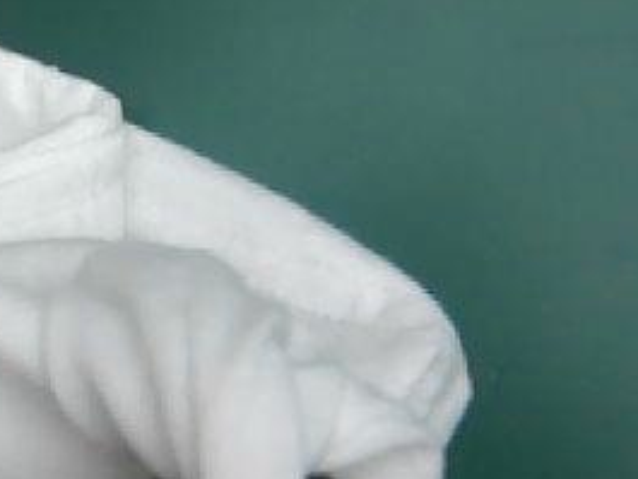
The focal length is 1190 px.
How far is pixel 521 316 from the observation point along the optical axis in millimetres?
193

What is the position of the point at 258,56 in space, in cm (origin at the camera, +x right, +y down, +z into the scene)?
(-1.0, -3.0, 19.7)

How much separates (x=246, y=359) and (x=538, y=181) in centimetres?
9.1

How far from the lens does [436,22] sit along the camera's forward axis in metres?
0.196

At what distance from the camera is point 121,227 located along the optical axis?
6.97 inches

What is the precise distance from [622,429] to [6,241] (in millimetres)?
100

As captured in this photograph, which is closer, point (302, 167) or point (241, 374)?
point (241, 374)

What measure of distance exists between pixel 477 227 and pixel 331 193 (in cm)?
2.4

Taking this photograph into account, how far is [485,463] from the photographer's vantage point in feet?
0.629

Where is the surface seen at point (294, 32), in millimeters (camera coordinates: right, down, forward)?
(-4, -34, 197)

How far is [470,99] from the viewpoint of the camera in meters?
0.195

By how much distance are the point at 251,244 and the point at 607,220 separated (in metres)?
0.058

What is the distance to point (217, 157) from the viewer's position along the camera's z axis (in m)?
0.197

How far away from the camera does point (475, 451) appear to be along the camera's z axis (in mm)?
192

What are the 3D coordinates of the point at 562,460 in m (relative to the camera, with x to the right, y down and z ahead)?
(0.038, 0.035, 0.191)

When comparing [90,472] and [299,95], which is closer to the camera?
[90,472]

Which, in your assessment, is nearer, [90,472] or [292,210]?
[90,472]

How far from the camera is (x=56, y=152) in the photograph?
0.587 feet

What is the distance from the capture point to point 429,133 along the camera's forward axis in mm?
195

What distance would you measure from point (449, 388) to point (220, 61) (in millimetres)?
66
